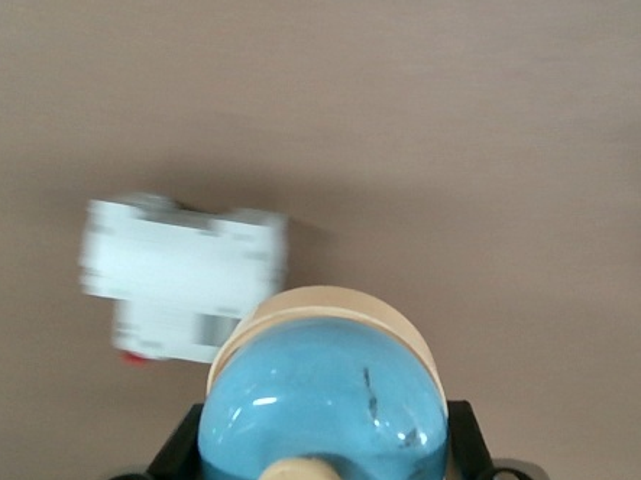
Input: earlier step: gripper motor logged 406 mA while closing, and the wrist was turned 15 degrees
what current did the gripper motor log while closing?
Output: 406 mA
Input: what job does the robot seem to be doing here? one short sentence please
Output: it seems to be picking up or moving a rounded object over a brown surface.
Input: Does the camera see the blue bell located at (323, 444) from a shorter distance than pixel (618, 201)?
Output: yes
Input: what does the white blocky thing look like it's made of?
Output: hard plastic, by the look of it
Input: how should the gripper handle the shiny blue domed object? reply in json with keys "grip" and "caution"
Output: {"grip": "hold it gently but firmly from both sides", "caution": "the glossy curved surface could slip, so don't squeeze too hard or move too fast"}
